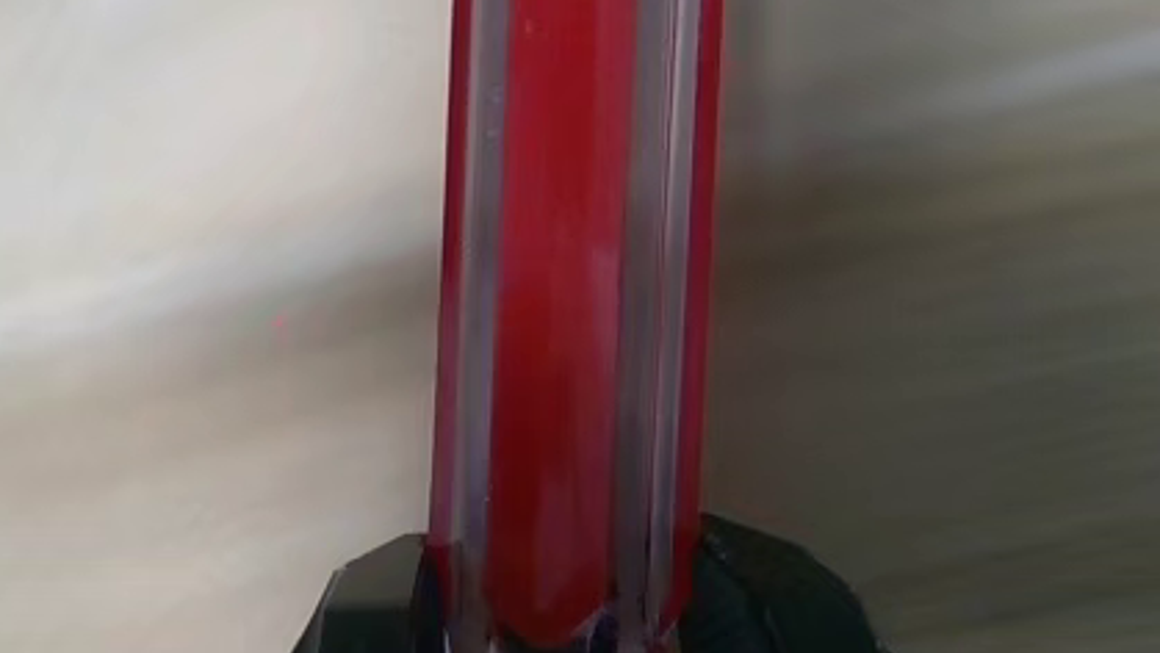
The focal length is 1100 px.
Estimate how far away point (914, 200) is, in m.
0.10
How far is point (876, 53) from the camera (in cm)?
10.6
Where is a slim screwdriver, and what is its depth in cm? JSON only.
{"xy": [571, 267], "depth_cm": 8.5}
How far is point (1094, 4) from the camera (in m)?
0.10
